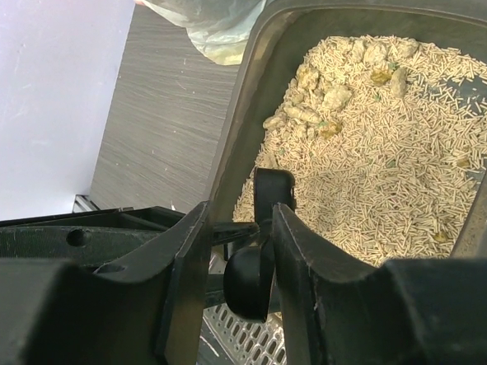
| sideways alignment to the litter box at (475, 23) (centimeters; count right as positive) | 12.5 |
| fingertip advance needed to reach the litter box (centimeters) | 8.8 |
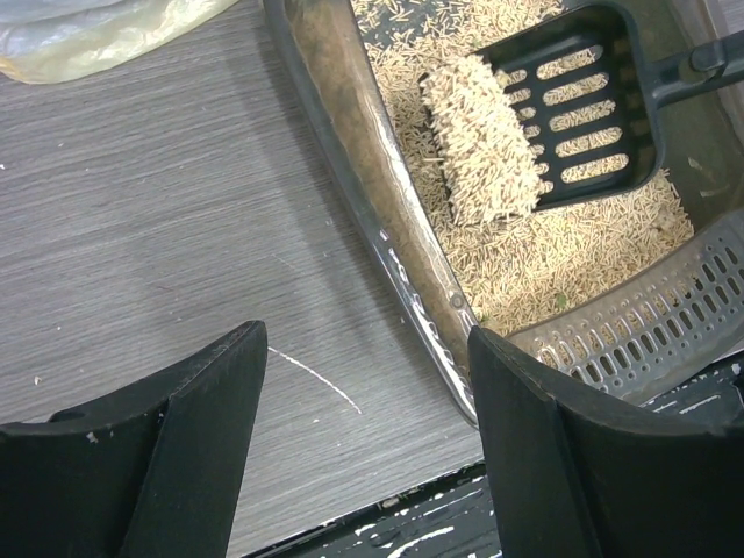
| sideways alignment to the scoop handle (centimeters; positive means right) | 16.1 |
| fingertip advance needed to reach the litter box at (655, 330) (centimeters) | 6.6 |
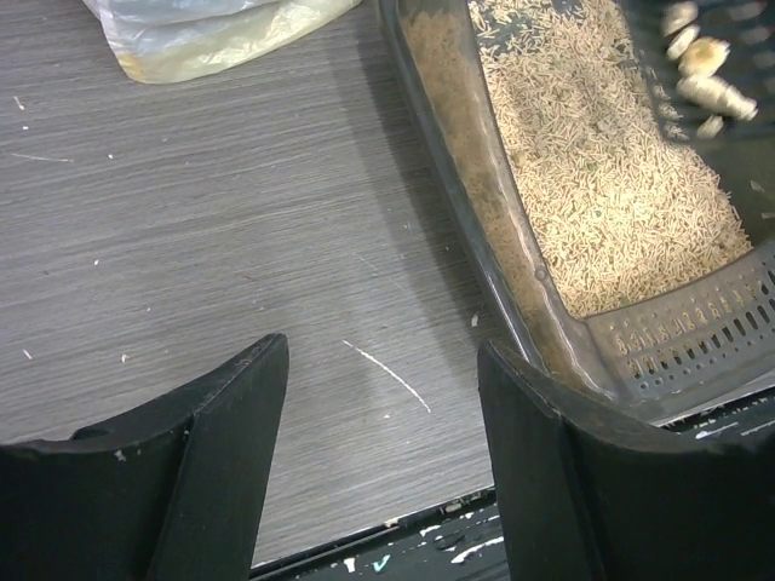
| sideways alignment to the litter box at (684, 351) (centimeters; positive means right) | 18.1 |
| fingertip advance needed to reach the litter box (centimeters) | 7.1 |
